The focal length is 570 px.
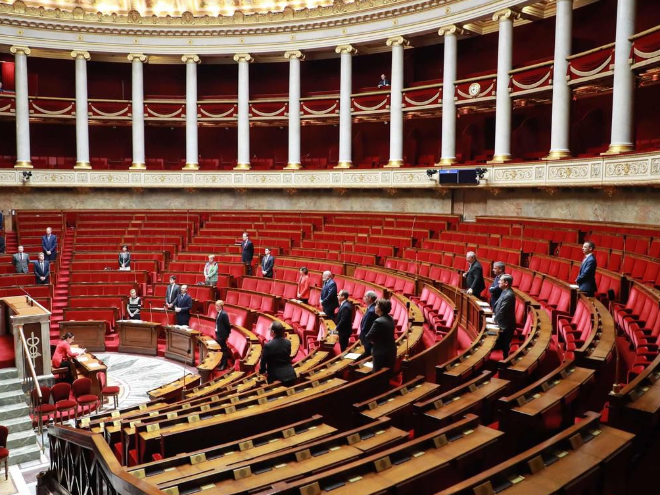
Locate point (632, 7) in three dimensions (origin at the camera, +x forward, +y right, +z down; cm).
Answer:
(1336, 701, -557)

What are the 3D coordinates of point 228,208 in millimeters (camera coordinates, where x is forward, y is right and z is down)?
(22079, -3909, -1492)

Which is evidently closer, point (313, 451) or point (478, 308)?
point (313, 451)

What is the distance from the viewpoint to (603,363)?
4.41 meters

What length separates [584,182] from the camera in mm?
13491

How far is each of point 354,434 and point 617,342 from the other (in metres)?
3.72

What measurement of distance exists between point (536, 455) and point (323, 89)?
23031 millimetres

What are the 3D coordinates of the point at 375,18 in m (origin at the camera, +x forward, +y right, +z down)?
(19.91, 1.58, -7.92)

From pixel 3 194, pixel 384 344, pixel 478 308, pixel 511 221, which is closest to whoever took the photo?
pixel 384 344

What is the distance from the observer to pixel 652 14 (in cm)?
1550

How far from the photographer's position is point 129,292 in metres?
13.9

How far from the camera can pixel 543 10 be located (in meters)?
17.8

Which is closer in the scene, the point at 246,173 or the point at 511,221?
the point at 511,221

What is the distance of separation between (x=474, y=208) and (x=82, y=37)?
1577cm

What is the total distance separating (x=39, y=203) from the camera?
2120cm

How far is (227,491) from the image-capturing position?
2.91 meters

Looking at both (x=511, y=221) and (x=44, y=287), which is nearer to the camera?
(x=44, y=287)

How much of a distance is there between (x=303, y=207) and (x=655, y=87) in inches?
465

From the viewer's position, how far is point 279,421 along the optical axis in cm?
440

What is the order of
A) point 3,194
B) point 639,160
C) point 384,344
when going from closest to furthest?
point 384,344 → point 639,160 → point 3,194

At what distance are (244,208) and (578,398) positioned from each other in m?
19.0

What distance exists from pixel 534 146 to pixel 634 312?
1363cm

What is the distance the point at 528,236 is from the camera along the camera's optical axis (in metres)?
13.2
